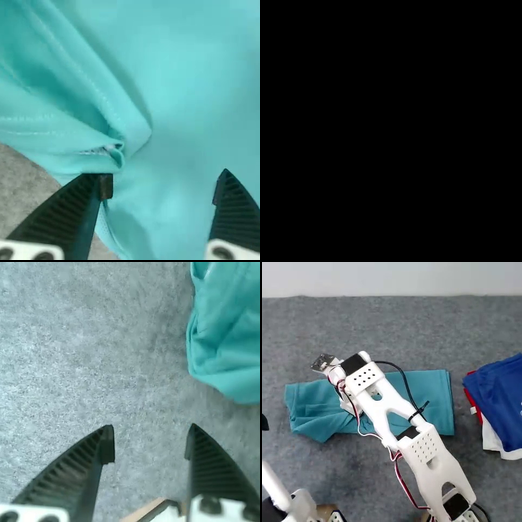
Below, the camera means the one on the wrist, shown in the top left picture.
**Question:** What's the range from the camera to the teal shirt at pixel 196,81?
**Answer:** 4.5 inches.

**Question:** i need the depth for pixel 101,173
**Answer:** 4.7 inches.

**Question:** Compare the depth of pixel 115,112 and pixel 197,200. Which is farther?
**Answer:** Pixel 197,200.

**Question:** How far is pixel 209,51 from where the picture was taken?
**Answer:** 4.3 inches.

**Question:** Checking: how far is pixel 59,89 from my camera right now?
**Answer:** 4.6 inches.

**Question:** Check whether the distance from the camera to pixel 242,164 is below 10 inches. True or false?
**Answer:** True.

